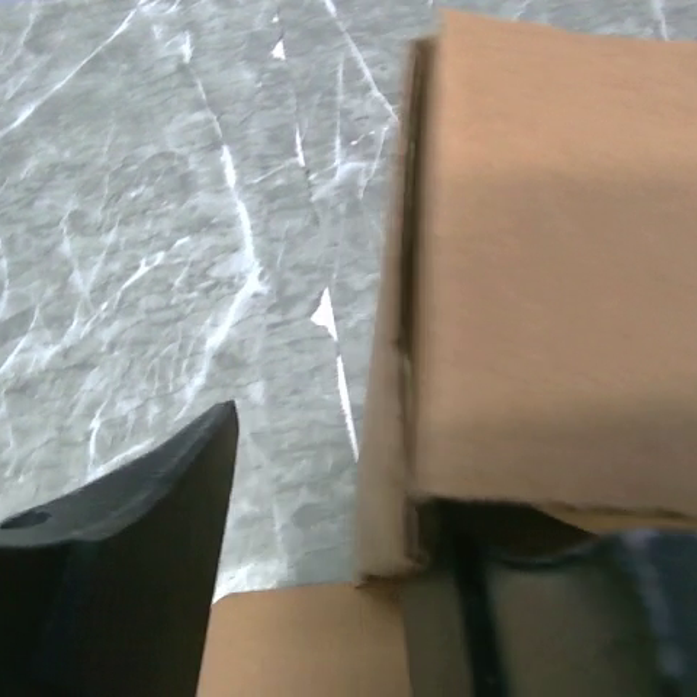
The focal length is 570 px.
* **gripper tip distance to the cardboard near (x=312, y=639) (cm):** 10.2
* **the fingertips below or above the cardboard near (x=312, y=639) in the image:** above
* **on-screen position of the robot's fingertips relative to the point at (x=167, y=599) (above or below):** above
